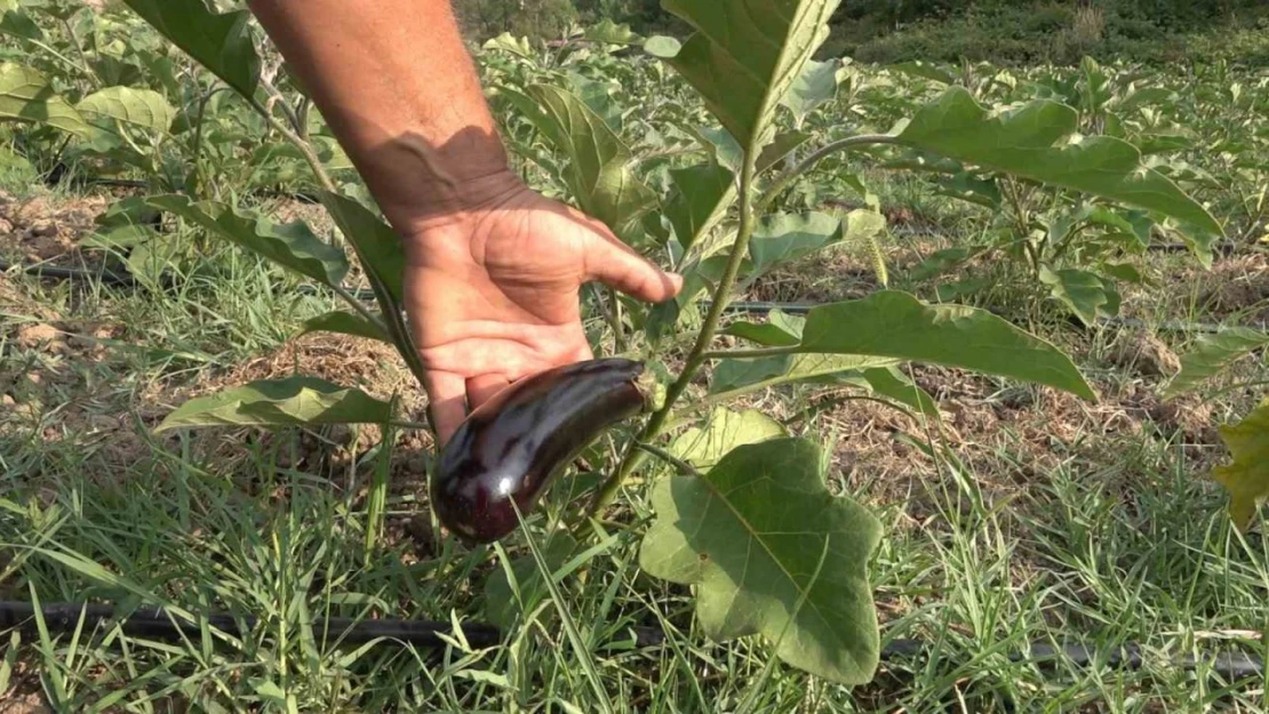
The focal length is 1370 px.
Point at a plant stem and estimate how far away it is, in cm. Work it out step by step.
Position in the image: (700, 344)
Edges: (585, 521), (756, 153)
Size in pixels = sqrt((756 - 585)^2 + (521 - 153)^2) = 406 px
Real size ≈ 23.4 cm
Distance from the camera = focal length * real size / size in pixels = 1370 * 23.4 / 406 = 79.0 cm
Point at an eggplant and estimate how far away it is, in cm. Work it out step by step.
Position in the image: (531, 441)
Edges: (437, 515), (643, 363)
Size in pixels = sqrt((643 - 437)^2 + (515 - 363)^2) = 256 px
Real size ≈ 14.2 cm
Distance from the camera = focal length * real size / size in pixels = 1370 * 14.2 / 256 = 76.0 cm
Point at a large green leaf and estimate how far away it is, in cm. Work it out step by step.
Position in the image: (1047, 152)
Edges: (918, 112), (1220, 226)
Size in pixels = sqrt((1220 - 918)^2 + (226 - 112)^2) = 323 px
Real size ≈ 17.1 cm
Distance from the camera = focal length * real size / size in pixels = 1370 * 17.1 / 323 = 72.5 cm
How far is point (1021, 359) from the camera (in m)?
0.729
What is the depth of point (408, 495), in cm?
98.9
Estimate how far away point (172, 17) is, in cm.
83.0
